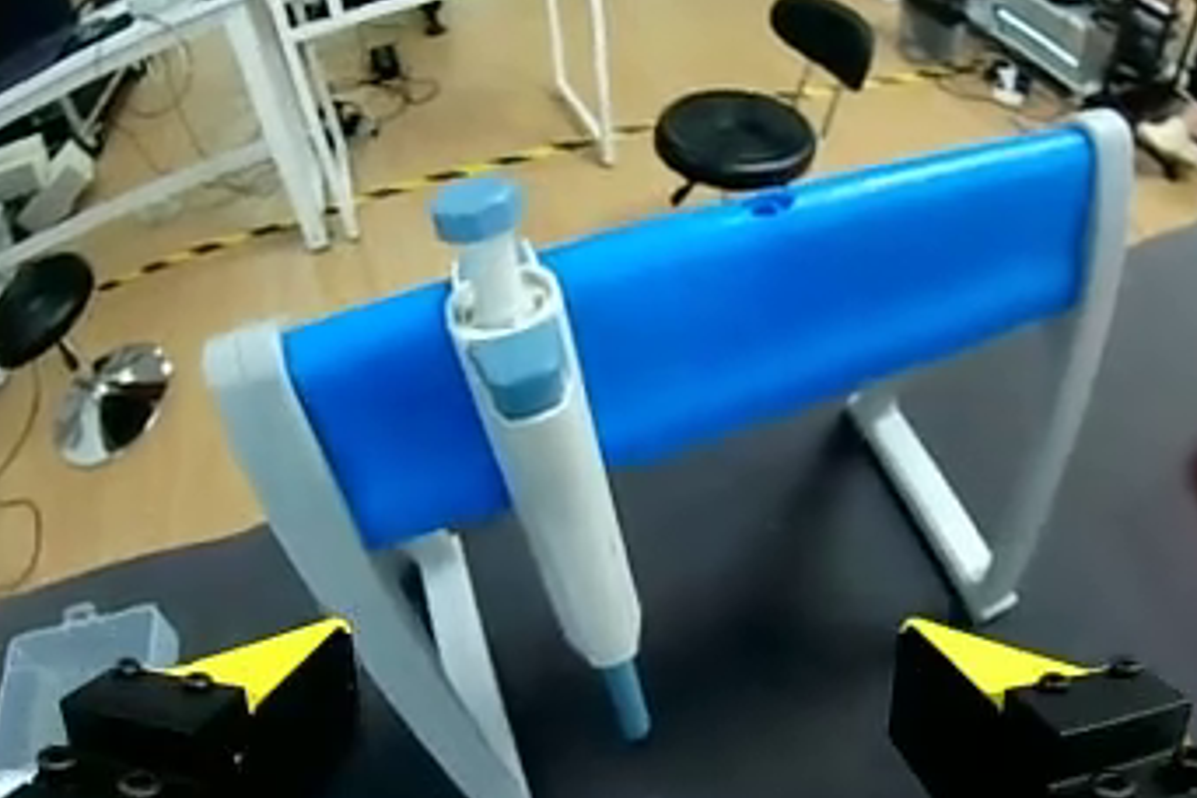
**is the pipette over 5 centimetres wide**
No.

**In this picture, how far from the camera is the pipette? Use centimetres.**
The depth is 16.1 centimetres.

